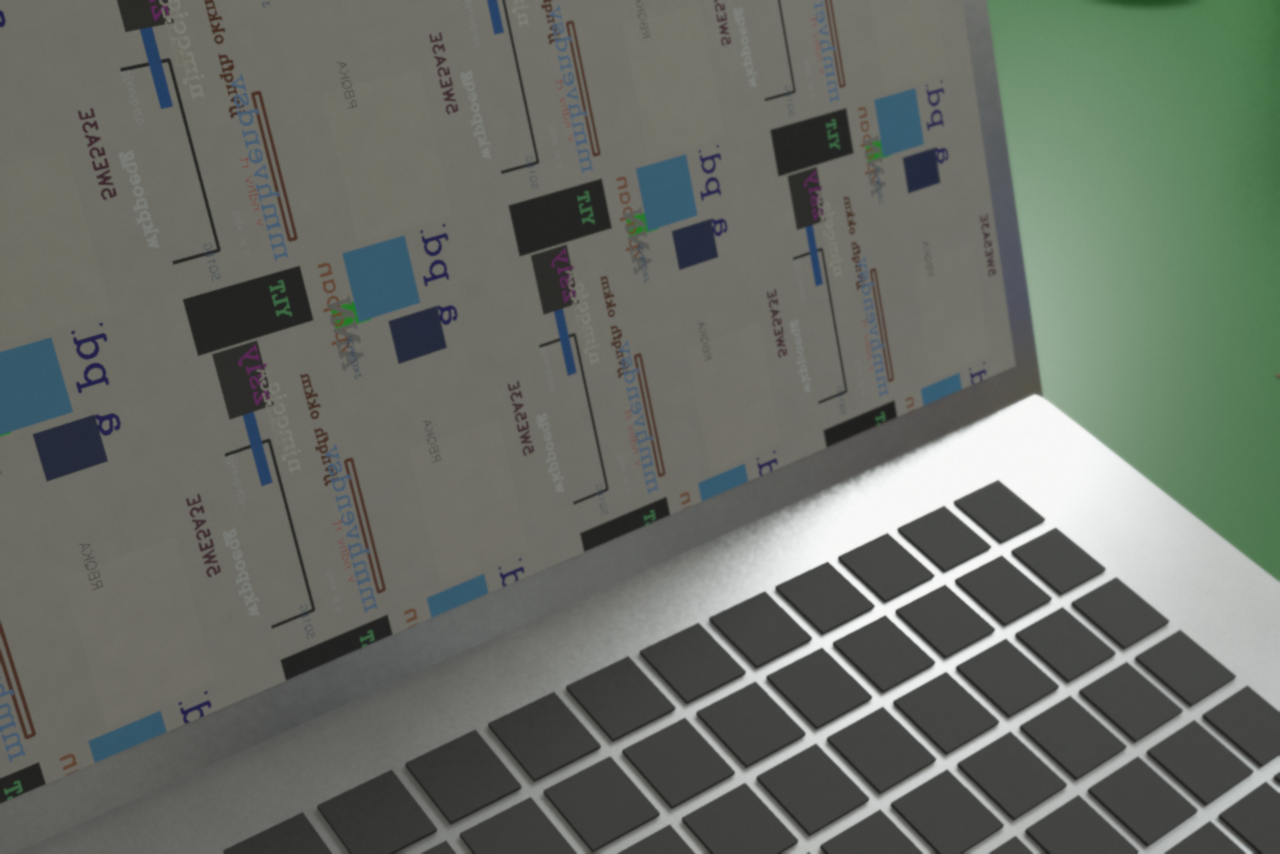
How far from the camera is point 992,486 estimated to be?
0.420m

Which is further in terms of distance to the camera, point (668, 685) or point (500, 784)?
point (668, 685)

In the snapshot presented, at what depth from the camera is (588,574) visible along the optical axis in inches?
14.71

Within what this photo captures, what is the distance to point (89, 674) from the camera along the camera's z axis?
31.0cm

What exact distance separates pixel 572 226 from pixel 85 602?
123 millimetres

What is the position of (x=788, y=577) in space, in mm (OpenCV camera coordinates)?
(33, 33, 387)

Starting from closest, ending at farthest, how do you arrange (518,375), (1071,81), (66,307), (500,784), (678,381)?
(66,307) < (500,784) < (518,375) < (678,381) < (1071,81)

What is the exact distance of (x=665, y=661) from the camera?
0.361 metres

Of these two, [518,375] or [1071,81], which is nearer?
[518,375]

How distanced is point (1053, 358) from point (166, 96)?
271mm

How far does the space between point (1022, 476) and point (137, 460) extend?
0.710 ft

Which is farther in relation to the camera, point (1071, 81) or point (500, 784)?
point (1071, 81)

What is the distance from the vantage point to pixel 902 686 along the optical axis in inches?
14.45

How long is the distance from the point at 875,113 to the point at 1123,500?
112 millimetres

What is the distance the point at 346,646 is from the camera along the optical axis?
0.340 meters

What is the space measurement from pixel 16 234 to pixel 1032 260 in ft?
1.052

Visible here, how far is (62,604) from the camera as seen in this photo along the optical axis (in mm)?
306

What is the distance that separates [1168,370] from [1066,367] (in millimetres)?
31

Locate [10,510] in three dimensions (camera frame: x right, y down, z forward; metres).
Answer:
(-0.108, 0.014, 0.300)

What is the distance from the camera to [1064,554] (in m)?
0.405

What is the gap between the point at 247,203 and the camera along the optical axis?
320mm

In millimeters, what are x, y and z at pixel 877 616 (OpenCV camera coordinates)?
(52, 42, 382)

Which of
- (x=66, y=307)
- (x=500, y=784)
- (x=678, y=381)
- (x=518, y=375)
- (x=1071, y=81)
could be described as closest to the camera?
(x=66, y=307)
